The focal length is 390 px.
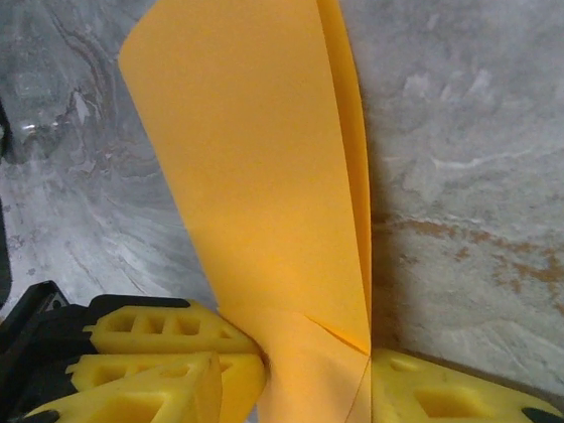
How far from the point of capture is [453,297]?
8.1cm

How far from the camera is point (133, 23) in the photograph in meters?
0.151

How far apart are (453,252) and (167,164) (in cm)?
11.7

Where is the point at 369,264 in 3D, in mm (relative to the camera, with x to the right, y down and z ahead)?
(21, 12, 92)

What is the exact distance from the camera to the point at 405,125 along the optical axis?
7.7 centimetres

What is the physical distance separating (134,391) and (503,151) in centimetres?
7.7

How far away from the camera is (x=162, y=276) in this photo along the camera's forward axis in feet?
0.695

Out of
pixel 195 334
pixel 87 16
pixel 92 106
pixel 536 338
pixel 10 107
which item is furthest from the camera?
pixel 10 107

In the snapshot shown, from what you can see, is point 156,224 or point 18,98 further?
point 18,98

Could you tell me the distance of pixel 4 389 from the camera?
0.123 m

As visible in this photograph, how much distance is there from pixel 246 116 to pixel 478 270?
0.070 meters

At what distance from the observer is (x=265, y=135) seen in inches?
4.18

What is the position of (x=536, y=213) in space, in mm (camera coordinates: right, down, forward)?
(42, 0, 64)

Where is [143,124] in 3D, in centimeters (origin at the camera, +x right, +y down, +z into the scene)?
(-5.7, -3.6, 16.4)

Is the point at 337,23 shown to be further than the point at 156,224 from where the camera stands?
No

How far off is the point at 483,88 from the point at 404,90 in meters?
0.015

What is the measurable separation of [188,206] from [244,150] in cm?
5.0

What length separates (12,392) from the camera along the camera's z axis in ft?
0.411

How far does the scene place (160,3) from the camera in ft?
0.410

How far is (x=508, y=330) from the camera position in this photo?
7.4 centimetres

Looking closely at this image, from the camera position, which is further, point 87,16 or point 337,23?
point 87,16

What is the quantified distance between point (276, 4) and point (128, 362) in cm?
11.7

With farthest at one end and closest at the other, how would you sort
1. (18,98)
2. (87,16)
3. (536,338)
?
(18,98) > (87,16) > (536,338)
